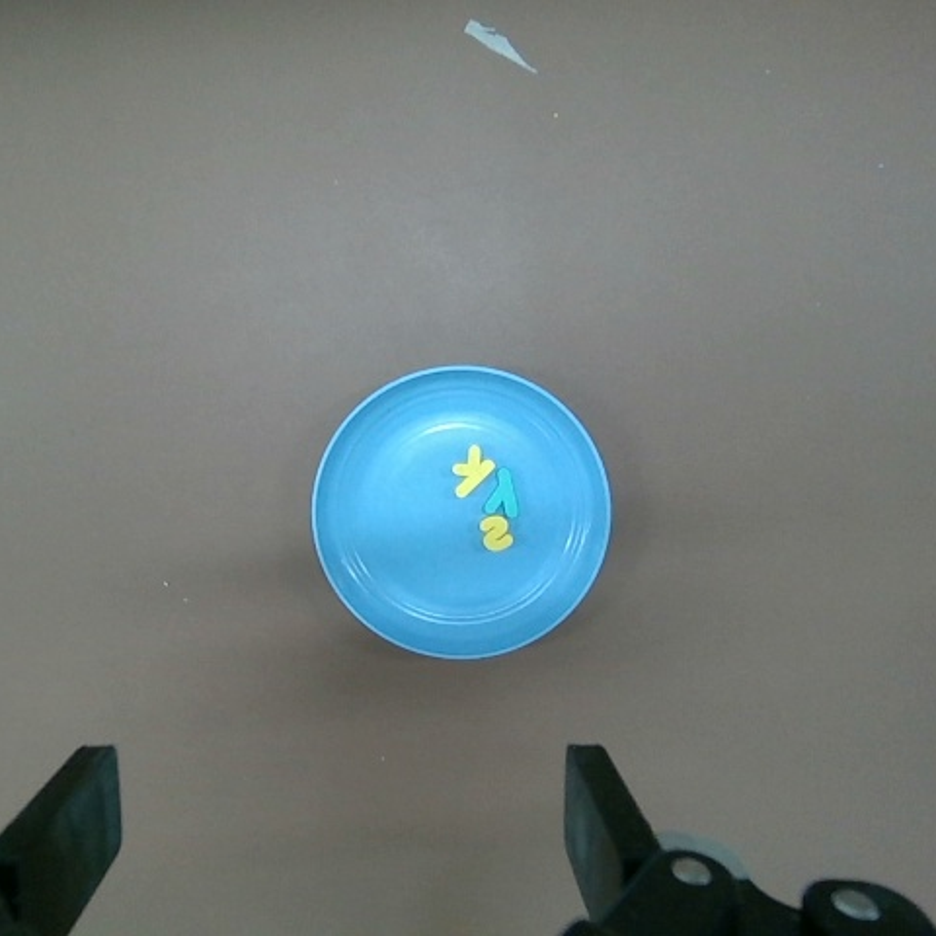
how far left or right do the fingers have to go to be in line with the blue plate at pixel (457, 576)
Measure in millimetres. 55 millimeters right
